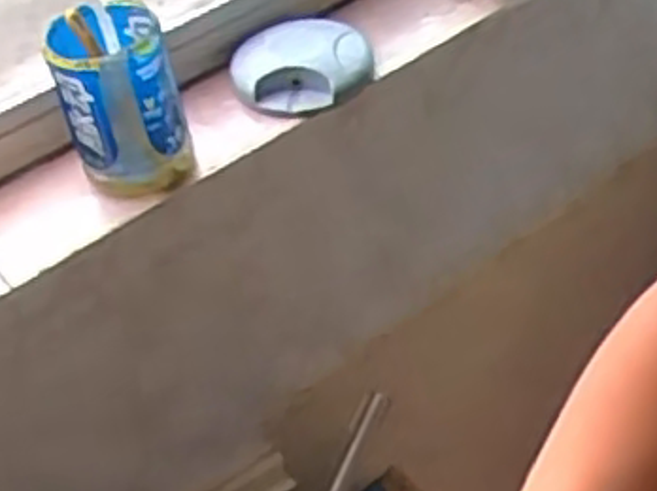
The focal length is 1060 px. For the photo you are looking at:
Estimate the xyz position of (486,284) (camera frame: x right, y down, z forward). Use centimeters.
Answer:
(17.5, 4.3, 116.9)

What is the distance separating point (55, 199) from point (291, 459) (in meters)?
0.367

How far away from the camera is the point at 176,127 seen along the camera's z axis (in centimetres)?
80.8

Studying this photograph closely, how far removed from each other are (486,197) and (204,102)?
0.343 metres

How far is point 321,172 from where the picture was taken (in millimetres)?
908

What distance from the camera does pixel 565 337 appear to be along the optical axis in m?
1.313

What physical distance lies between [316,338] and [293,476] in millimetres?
143

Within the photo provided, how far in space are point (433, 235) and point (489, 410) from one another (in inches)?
12.04

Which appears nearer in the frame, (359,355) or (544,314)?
(359,355)

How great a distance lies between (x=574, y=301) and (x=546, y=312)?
0.051 metres

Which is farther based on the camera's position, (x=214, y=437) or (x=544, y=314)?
(x=544, y=314)

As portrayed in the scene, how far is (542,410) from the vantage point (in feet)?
4.398

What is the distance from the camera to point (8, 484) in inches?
33.64

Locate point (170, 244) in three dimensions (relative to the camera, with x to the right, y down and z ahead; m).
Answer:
(-0.122, -0.001, 0.828)

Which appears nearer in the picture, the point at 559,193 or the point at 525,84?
the point at 525,84

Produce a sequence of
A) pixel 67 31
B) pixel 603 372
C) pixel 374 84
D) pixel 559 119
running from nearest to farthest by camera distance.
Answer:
pixel 603 372 < pixel 67 31 < pixel 374 84 < pixel 559 119

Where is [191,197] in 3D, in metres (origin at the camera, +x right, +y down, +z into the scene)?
(-0.105, -0.037, 0.823)

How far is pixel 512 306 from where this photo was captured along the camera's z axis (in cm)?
122.1

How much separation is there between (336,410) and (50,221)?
14.90 inches

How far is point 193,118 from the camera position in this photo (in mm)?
888

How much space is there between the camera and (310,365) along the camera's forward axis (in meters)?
1.036

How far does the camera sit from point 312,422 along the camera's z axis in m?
1.060

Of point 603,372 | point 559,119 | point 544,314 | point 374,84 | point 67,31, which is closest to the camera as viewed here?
point 603,372
